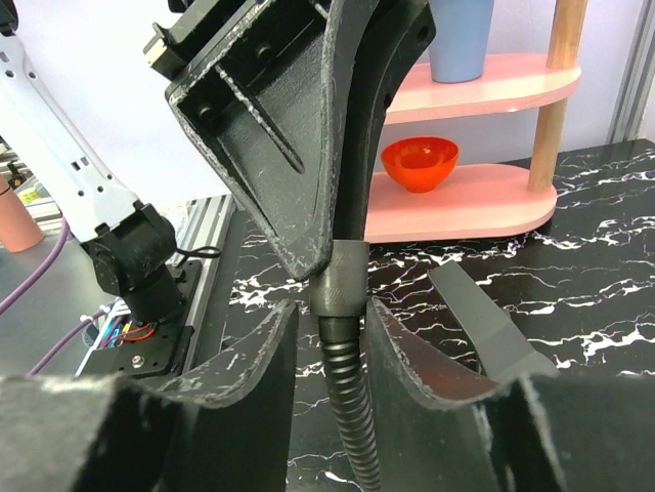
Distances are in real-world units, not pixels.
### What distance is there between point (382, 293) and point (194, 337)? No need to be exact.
~23 centimeters

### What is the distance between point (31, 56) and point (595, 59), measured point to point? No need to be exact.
~89 centimeters

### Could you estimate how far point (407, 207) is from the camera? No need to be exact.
~58 centimeters

